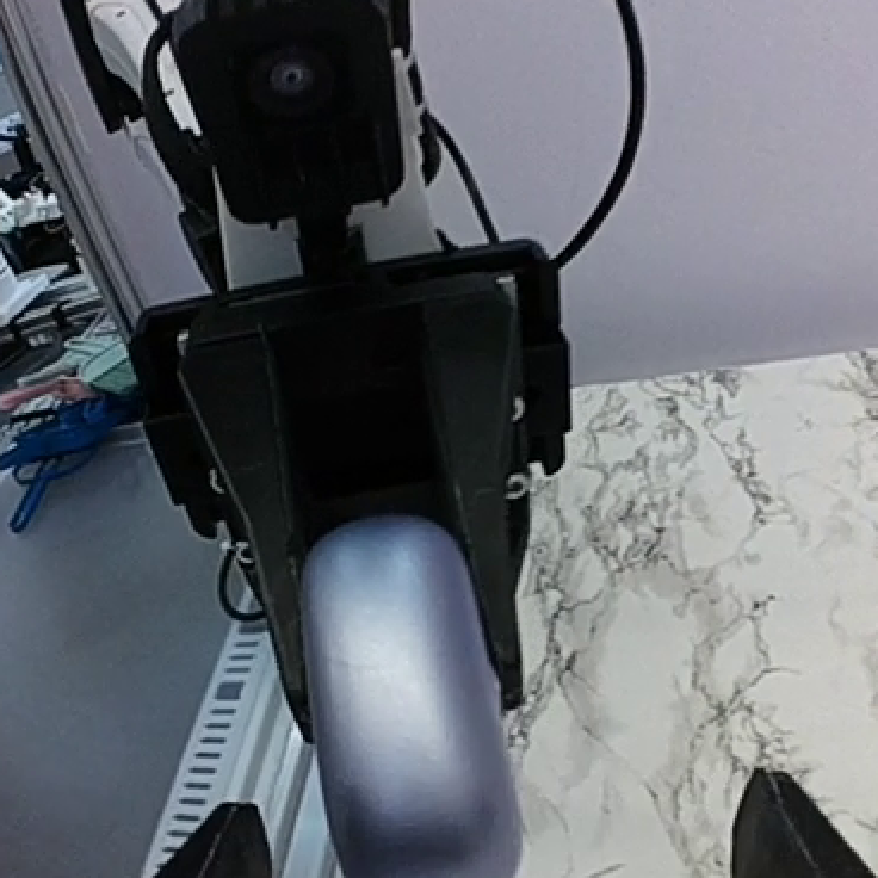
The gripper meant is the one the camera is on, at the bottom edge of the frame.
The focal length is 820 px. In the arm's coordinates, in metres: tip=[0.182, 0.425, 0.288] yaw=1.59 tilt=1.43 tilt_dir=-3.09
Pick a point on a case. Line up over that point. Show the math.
Case: pixel (409, 714)
Going straight down, the gripper lands at: (479, 854)
Gap right in the image ~ -0.007 m
Gap up in the image ~ 0.016 m
Image right, in the arm's axes = (cos(yaw), sin(yaw)) = (cos(1.59), sin(1.59)) = (-0.019, 1.000)
Image up, in the arm's axes = (-sin(yaw), cos(yaw)) = (-1.000, -0.019)
Move = gap right * image right + gap up * image up = -0.007 * (-0.019, 1.000) + 0.016 * (-1.000, -0.019) = (-0.016, -0.007) m
Target = tip + move = (0.182, 0.425) + (-0.016, -0.007) = (0.166, 0.418) m
Distance to move = sqrt((-0.016)**2 + (-0.007)**2) = 0.017 m
Already lined up (within 0.02 m)? 0.017 < 0.02, so yes
